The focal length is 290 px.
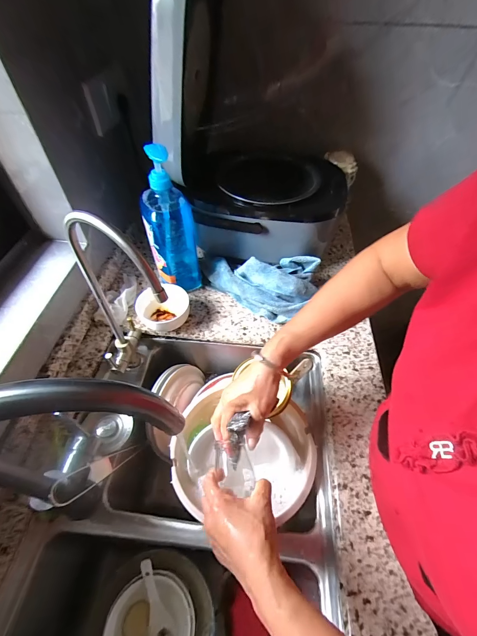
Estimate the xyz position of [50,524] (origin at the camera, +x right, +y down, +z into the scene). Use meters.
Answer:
(-0.273, 0.302, 0.423)

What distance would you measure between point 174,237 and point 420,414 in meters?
0.471

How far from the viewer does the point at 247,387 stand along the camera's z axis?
371mm

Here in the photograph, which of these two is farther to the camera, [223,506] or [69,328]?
[69,328]

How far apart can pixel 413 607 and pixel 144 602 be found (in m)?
0.423

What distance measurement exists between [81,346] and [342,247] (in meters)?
0.662

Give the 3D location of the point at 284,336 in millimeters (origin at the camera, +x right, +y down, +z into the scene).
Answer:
(61, 25, 381)

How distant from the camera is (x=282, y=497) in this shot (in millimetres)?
475

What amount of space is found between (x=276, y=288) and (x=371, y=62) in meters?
0.549

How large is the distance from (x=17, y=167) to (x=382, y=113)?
2.610 ft

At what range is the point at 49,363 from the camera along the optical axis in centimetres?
50.4

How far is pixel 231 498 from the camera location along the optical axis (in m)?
0.359

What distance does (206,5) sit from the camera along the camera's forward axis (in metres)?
0.473

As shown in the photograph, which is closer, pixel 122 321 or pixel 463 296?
pixel 463 296

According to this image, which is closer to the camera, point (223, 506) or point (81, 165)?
point (223, 506)

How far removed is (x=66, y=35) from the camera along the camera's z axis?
0.617 m

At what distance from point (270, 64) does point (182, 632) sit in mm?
1337

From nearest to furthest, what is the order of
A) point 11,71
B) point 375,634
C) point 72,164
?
point 375,634, point 11,71, point 72,164

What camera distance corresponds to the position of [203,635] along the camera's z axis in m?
0.447

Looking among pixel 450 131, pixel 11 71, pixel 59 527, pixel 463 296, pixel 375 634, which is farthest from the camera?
pixel 450 131

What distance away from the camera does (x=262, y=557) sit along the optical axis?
297 millimetres

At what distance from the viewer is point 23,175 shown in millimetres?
497

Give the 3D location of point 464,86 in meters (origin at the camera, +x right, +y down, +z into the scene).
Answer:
(0.500, -0.512, 0.633)
